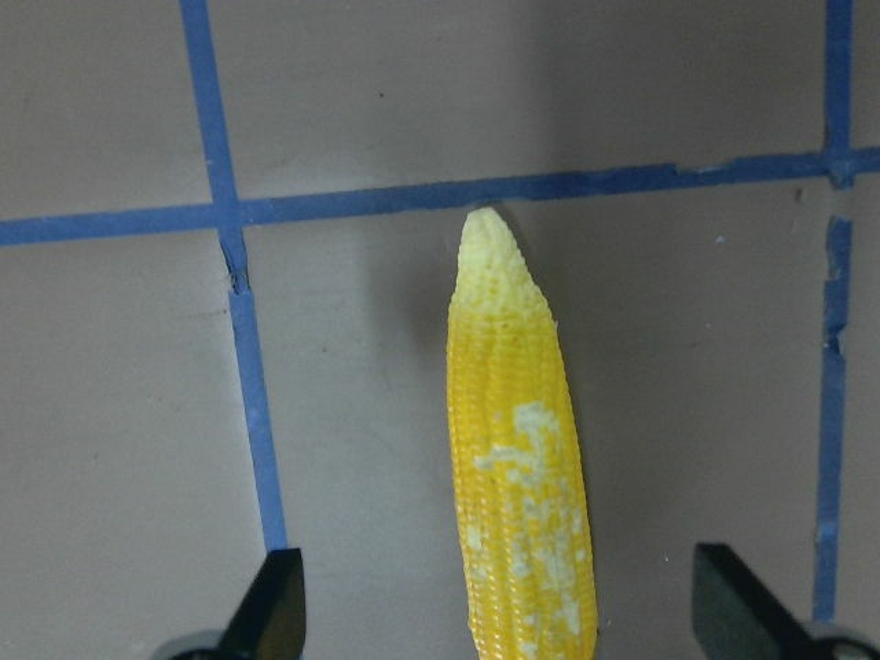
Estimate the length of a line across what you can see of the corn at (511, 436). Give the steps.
True size ≈ 4.0 cm
Edges: (451, 443), (574, 429)
Apparent size = √((574 − 451)² + (443 − 429)²) = 124 px
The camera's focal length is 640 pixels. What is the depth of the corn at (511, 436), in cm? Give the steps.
Depth = focal length × true size / apparent size = 640 × 4.0 / 124 = 20.6 cm
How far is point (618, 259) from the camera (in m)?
0.209
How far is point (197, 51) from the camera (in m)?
0.189
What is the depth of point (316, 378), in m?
0.210
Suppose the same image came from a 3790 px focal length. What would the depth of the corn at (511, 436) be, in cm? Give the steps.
Depth = focal length × true size / apparent size = 3790 × 4.0 / 124 = 122.3 cm
